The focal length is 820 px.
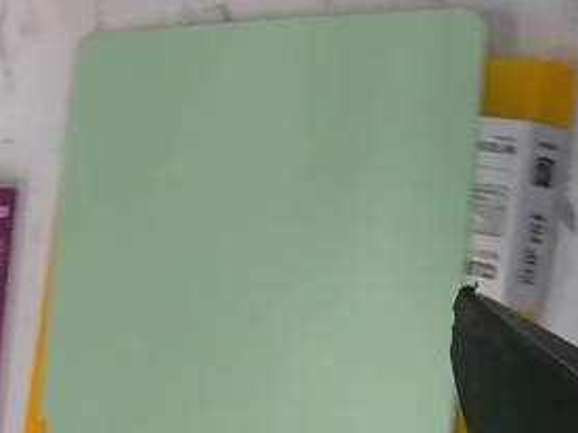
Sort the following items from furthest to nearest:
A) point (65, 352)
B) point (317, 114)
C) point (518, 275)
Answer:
point (65, 352) → point (317, 114) → point (518, 275)

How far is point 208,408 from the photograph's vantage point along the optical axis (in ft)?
1.208

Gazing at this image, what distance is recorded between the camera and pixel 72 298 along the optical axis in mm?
414

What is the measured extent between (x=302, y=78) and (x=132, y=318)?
14.2cm

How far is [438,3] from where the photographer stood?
344 millimetres

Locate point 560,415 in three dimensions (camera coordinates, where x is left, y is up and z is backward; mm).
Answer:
(-34, -25, -105)

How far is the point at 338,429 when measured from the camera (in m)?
0.336

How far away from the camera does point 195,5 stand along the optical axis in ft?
1.292

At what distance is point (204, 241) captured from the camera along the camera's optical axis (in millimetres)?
375

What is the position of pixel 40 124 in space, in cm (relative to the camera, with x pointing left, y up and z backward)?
(13.4, 5.0, -43.1)

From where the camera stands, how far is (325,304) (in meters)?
0.343

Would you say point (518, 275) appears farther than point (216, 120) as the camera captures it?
No

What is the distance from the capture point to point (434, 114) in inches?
12.76

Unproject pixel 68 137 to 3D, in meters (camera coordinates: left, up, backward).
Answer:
(0.116, 0.042, -0.421)

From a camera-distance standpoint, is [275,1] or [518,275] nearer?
[518,275]

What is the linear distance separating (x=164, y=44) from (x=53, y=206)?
0.347 ft

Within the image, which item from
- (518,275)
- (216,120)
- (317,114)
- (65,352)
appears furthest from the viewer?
(65,352)

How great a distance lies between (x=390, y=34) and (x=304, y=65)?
40 millimetres

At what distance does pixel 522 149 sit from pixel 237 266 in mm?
132

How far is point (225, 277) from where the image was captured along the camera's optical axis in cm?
36.8

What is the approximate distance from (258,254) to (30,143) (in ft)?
0.514

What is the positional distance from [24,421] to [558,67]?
314mm

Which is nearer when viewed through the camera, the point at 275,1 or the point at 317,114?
the point at 317,114
